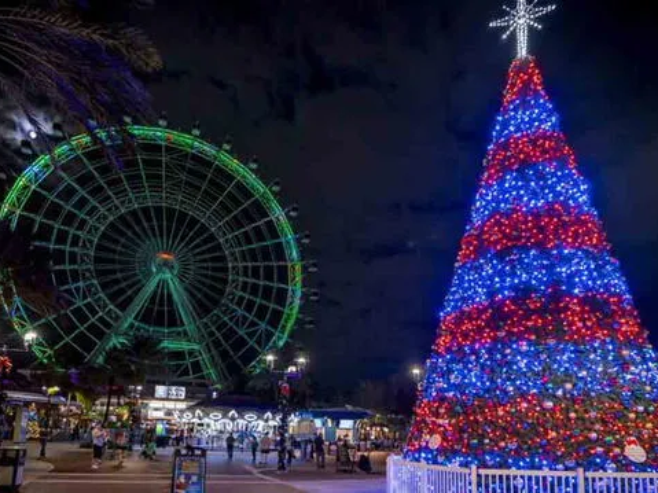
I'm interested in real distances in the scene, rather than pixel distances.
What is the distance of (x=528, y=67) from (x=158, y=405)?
138ft

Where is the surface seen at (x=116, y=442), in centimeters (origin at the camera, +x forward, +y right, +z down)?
(2694, -828, 764)

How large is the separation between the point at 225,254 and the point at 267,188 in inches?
183

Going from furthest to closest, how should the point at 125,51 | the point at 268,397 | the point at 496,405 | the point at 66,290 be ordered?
the point at 268,397 → the point at 66,290 → the point at 496,405 → the point at 125,51

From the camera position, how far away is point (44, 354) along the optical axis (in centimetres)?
3775

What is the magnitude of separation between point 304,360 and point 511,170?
21.3m

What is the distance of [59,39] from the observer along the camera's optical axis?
9.70m

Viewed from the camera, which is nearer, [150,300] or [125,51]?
[125,51]

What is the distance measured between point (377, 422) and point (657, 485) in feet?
156

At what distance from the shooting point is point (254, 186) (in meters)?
37.8

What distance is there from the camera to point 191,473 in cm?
1032

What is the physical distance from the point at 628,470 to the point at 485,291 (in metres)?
3.69

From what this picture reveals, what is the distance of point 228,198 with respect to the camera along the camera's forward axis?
127ft

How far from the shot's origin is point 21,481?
14465 mm

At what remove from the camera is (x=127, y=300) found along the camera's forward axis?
3800 centimetres

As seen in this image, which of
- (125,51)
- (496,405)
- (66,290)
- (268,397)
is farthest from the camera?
(268,397)

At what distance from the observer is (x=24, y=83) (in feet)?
36.9

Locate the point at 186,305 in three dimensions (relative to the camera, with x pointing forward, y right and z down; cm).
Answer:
(3908, -804, 332)

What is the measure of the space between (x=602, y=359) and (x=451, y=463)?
306 cm

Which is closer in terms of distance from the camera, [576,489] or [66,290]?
[576,489]

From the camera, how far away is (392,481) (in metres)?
12.7

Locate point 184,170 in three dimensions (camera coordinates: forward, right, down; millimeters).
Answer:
(37679, -7830, -4097)
